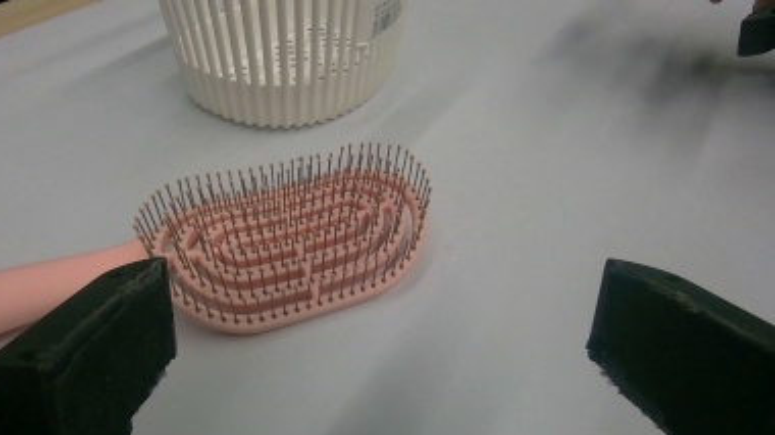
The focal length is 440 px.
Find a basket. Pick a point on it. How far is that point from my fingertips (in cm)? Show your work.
Where the fingertips would meet: at (380, 274), depth ≈ 11.4 cm
Basket: at (286, 60), depth ≈ 21.9 cm
Ahead = object depth − fingertip depth = 21.9 − 11.4 = 10.5 cm
Right of the fingertips ≈ -3.8 cm
Down from the fingertips ≈ -9.9 cm
Straight-line distance = √(ahead² + right² + down²) = √(10.5² + (-3.8)² + (-9.9)²) = 14.9 cm
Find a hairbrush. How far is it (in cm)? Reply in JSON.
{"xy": [286, 239], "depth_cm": 19.8}
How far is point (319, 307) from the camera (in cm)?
18.5
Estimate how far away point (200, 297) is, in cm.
17.7
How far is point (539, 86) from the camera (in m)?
0.311
